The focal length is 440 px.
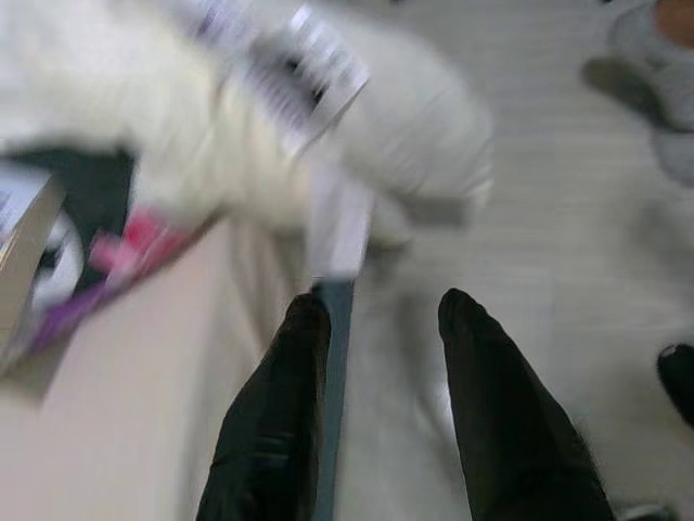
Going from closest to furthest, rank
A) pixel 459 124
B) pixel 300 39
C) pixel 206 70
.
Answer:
1. pixel 206 70
2. pixel 300 39
3. pixel 459 124

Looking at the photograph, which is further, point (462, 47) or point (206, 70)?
point (462, 47)

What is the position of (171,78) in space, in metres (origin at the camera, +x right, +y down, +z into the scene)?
(-0.090, -0.091, 0.221)

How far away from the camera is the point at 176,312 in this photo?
0.966 feet

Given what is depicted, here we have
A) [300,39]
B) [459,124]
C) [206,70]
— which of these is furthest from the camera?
[459,124]

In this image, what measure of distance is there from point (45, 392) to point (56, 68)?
0.212 meters

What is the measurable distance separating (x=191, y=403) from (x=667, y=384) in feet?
2.049

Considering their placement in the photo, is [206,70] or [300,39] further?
[300,39]

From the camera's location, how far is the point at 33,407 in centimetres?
29.7

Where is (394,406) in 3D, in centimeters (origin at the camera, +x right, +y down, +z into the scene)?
(6.7, 22.4, 66.7)

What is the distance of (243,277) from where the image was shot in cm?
31.1

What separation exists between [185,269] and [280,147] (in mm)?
113

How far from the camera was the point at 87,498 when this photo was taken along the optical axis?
0.892 feet

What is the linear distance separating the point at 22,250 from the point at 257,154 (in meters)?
0.141

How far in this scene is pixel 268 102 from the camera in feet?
0.802

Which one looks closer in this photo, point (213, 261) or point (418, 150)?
point (213, 261)

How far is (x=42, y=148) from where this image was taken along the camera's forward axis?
237mm

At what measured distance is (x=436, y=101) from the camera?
0.331 meters

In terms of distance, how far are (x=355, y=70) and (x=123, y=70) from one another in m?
0.138

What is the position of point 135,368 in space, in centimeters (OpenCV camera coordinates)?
(-14.1, 7.2, 28.9)

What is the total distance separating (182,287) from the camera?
29.9 cm

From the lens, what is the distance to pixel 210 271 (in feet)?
0.990

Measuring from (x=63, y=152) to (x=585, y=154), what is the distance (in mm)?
816
